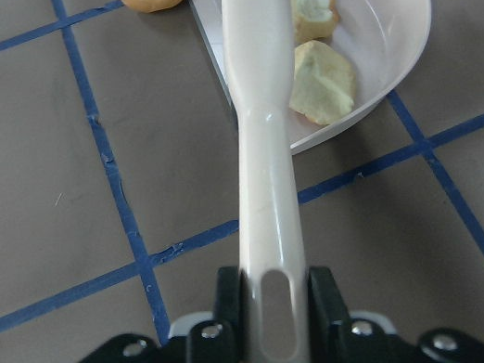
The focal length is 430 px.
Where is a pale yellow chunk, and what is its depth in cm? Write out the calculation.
Pixel: (324, 84)
Opposite edges: (319, 123), (328, 46)
Size in the image = sqrt((328 - 319)^2 + (123 - 46)^2) = 78 px
Real size ≈ 6.5 cm
Distance from the camera = focal length * real size / size in the image = 430 * 6.5 / 78 = 35.8 cm
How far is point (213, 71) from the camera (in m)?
0.377
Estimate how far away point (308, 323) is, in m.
0.140
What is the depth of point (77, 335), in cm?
30.1
